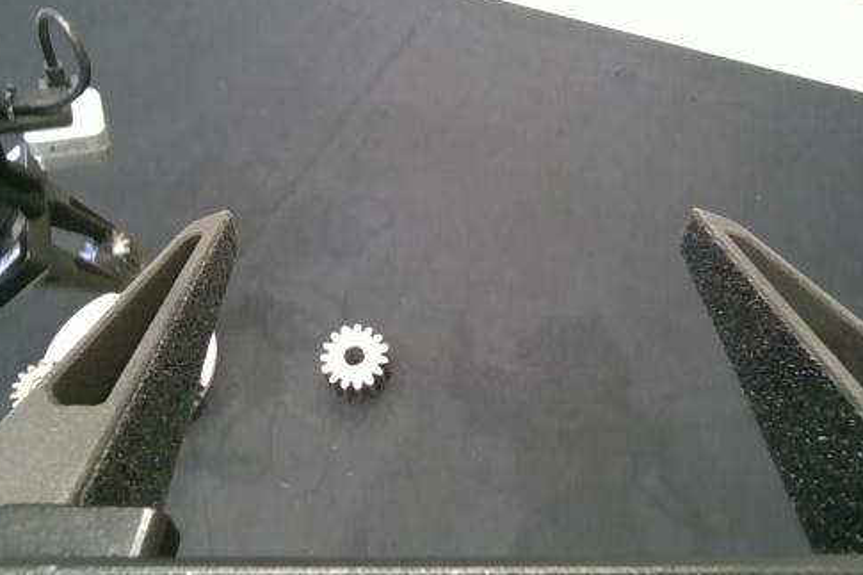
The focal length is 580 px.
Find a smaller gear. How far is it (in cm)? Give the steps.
Position in the image: (356, 364)
Edges: (350, 327), (360, 394)
Size in the image = sqrt((360 - 350)**2 + (394 - 327)**2) = 68 px
Real size ~ 5.2 cm
Depth = focal length * real size / size in the image = 580 * 5.2 / 68 = 44.4 cm
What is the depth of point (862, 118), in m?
0.574
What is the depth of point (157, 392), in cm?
8.4
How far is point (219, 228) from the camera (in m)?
0.114
